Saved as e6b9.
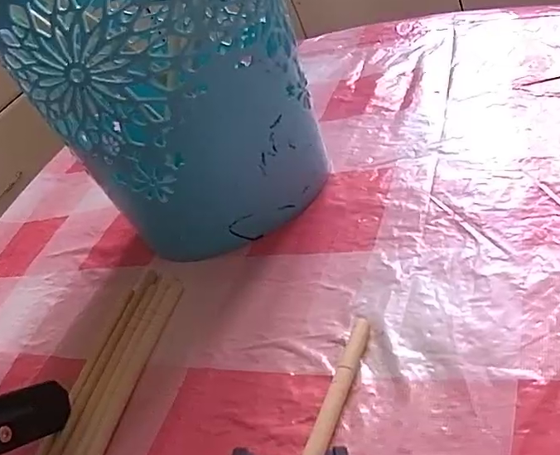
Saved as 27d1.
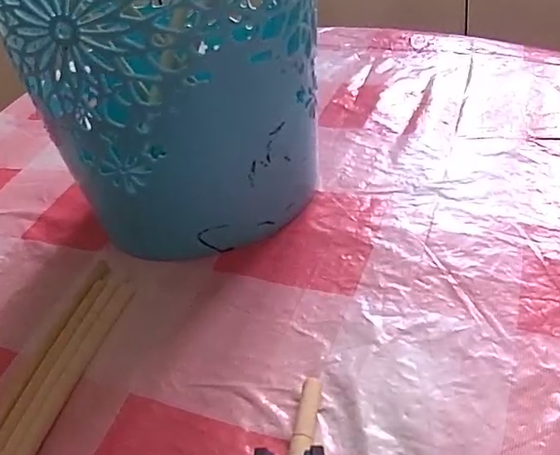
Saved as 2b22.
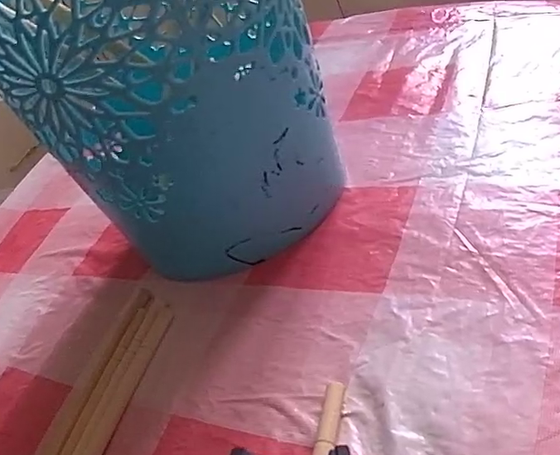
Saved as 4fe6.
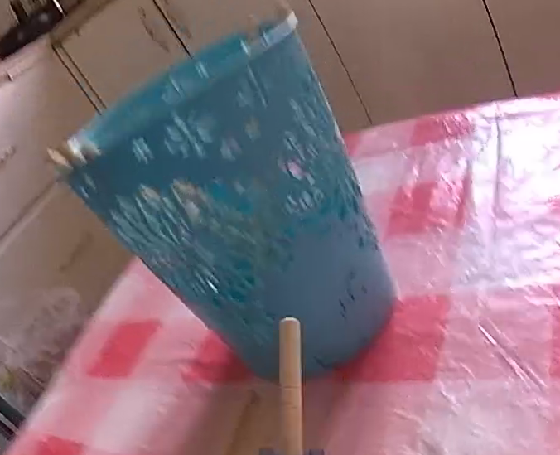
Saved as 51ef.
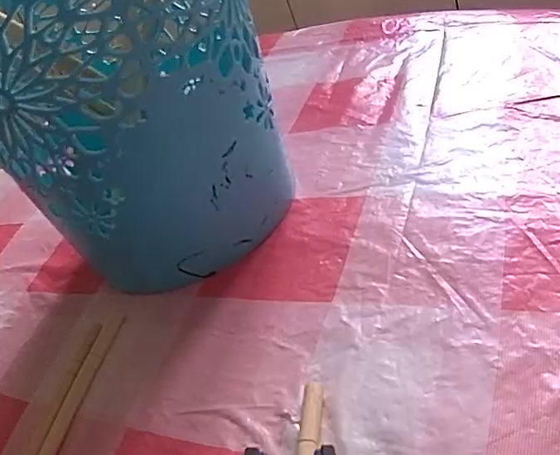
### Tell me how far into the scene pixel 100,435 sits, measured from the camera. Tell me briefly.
It's 15.3 cm away.

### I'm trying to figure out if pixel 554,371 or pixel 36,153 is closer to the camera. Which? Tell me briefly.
Pixel 554,371 is closest.

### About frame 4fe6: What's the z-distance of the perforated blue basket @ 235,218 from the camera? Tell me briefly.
The camera is 20.4 cm from the perforated blue basket @ 235,218.

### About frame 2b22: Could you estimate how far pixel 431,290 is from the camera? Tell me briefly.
15.7 cm.

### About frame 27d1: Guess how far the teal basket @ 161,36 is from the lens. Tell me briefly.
The depth is 13.6 cm.

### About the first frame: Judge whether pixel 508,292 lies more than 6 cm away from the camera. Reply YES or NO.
YES

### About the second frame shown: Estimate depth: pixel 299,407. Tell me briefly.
Approximately 13.5 cm.

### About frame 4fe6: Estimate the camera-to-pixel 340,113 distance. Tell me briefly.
Roughly 130.2 cm from the viewpoint.

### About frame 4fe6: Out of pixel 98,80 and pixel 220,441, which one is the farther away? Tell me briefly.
The more distant is pixel 98,80.

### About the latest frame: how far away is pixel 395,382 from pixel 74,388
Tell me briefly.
Close to 11.7 cm.

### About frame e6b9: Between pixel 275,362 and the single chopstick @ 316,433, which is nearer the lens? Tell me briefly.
It looks like the single chopstick @ 316,433 is nearer.

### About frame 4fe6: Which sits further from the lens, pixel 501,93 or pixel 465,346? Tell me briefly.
Pixel 501,93 is farther.

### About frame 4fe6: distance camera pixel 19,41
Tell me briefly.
Around 147.7 cm.

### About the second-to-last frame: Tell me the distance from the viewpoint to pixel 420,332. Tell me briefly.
It's about 24.8 cm away.

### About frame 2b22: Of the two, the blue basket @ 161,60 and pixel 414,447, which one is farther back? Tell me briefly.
The blue basket @ 161,60 is the more distant one.

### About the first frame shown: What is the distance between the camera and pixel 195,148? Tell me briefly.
Close to 19.0 cm.

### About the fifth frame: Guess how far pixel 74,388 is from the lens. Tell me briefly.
It's about 17.2 cm away.

